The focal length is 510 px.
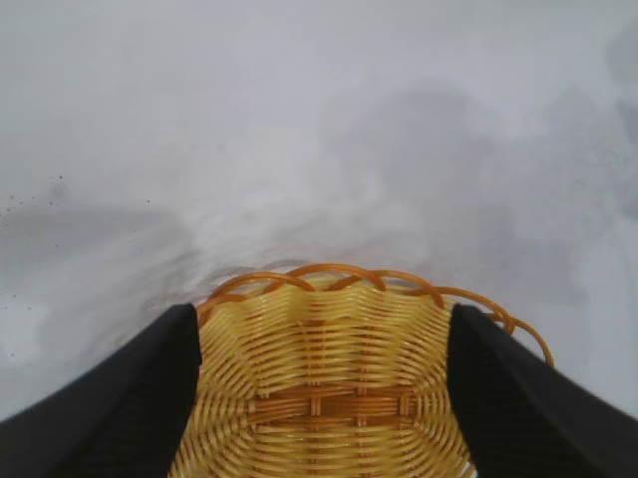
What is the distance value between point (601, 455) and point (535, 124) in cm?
22.5

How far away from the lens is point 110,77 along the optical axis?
232 millimetres

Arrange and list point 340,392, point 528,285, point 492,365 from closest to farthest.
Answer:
point 492,365
point 340,392
point 528,285

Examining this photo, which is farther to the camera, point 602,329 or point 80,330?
point 602,329

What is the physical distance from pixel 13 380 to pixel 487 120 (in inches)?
9.43

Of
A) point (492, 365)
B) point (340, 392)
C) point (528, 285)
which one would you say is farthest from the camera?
point (528, 285)

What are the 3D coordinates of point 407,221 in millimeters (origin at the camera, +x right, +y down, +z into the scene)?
(38, -2, 243)

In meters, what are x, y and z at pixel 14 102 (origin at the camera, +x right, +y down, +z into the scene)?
(-0.134, -0.053, 0.223)

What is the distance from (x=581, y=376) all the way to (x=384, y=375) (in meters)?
0.105

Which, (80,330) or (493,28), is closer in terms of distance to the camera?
(80,330)

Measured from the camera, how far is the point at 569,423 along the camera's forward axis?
0.074 m

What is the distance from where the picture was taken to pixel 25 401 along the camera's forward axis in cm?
20.1

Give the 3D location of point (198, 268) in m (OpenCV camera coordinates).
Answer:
(-0.054, 0.018, 0.221)

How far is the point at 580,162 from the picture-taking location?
264 mm

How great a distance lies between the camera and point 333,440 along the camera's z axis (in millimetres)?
207

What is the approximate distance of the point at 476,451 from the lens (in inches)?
4.24

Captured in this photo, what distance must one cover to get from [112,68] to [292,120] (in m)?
0.084

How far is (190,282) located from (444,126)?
14.1cm

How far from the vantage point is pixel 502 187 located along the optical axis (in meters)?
0.253

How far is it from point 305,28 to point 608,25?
0.547ft

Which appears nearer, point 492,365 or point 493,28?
point 492,365

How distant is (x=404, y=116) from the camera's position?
253mm

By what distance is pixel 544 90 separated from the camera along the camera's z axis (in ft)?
0.878
